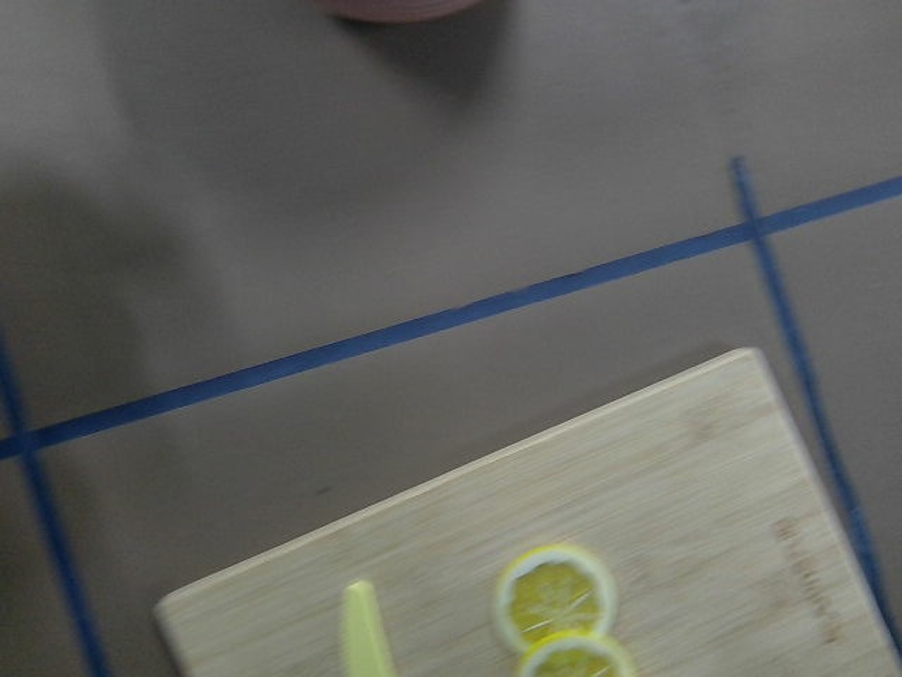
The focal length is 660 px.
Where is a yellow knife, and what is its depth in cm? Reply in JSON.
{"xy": [368, 656], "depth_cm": 32.0}
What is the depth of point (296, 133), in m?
0.34
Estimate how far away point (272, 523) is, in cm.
33.3
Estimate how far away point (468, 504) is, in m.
0.33
